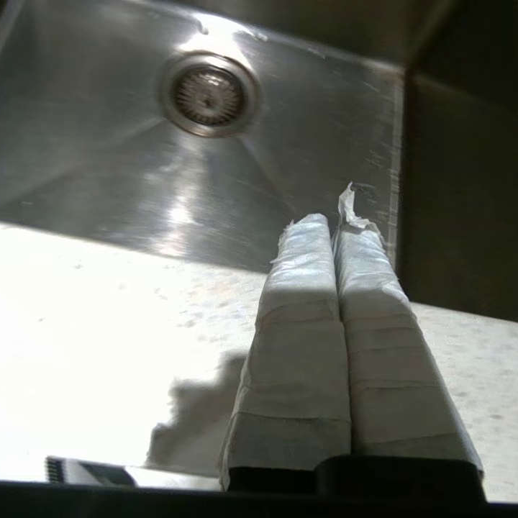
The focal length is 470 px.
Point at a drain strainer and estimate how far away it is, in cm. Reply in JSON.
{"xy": [207, 87], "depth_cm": 55.6}
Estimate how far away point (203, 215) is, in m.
0.494
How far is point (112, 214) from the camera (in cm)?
47.5
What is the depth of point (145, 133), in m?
0.518
